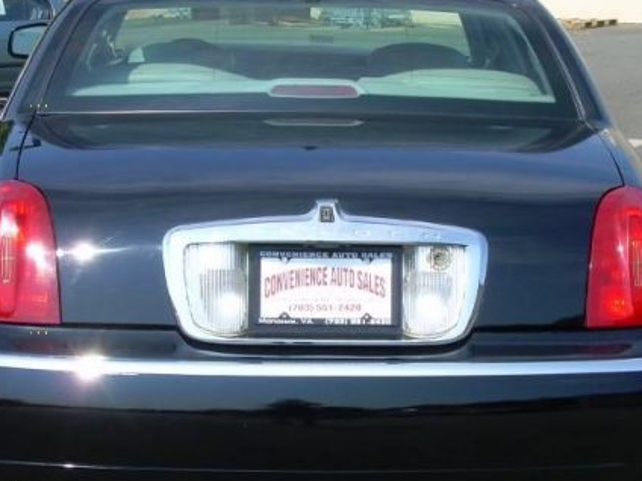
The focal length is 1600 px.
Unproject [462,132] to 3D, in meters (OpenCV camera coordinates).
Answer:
(0.37, -0.28, 4.19)

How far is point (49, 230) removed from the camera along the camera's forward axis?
12.3ft

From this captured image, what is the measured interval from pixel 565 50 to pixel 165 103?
1.24 m

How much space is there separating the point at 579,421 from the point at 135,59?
6.04ft

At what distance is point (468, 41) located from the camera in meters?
5.05

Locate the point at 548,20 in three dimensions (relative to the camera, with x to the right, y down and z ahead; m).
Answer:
(0.70, -0.67, 4.88)

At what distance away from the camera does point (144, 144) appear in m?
4.02

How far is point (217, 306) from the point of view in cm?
368

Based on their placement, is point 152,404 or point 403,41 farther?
point 403,41

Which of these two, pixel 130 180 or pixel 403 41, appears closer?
pixel 130 180

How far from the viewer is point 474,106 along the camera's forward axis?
4.46 m

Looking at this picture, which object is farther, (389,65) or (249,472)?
(389,65)

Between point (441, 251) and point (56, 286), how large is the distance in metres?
0.89

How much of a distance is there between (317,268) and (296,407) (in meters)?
0.33

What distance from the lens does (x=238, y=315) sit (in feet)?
12.1

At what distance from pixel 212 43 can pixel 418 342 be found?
152cm

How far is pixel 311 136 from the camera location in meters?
4.05

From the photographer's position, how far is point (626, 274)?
379cm

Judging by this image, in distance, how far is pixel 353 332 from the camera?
3677 mm

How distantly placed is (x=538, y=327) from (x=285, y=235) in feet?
2.05

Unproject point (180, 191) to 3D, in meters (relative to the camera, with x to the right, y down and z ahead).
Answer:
(-0.33, -0.12, 3.75)
